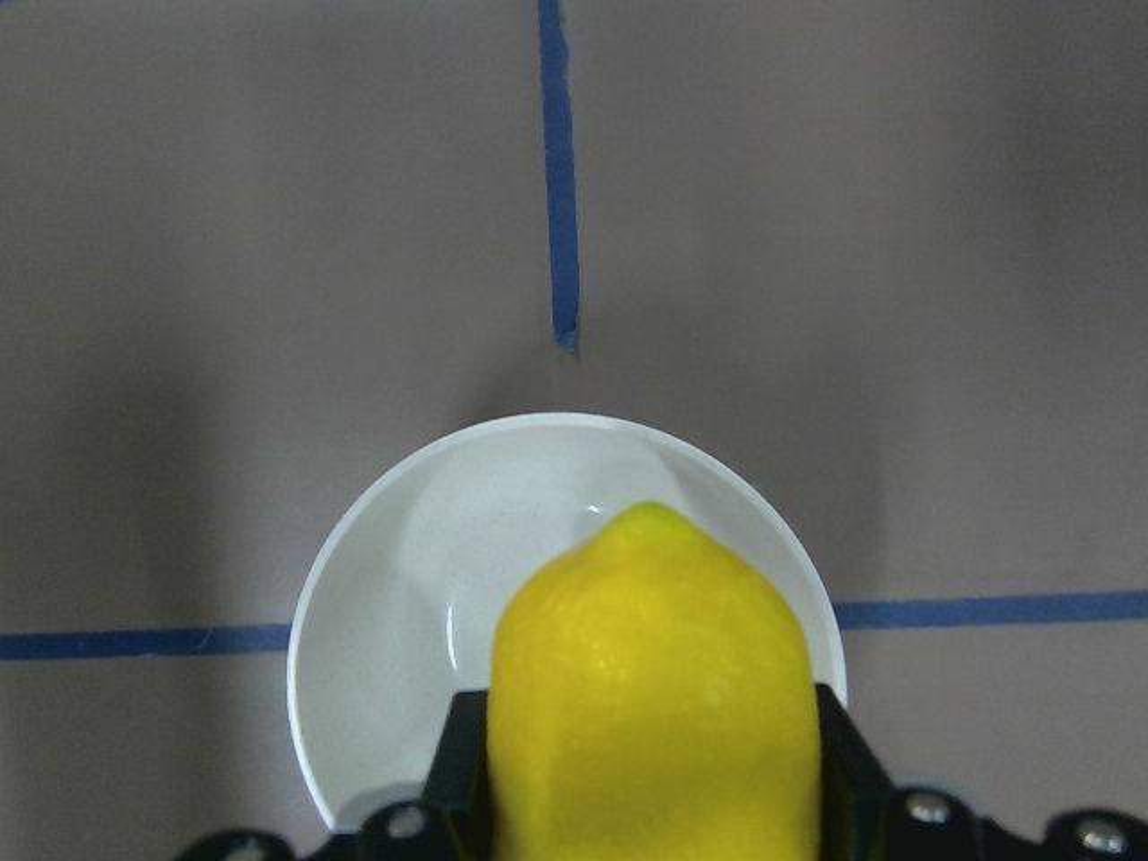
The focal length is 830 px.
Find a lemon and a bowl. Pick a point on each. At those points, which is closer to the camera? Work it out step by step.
Lemon: at (652, 713), depth ≈ 12.6 cm
Bowl: at (413, 582), depth ≈ 27.0 cm
Compare the depths: 12.6 < 27.0
Closer: lemon
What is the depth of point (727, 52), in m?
0.28
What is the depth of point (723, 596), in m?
0.14
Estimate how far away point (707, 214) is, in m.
0.28
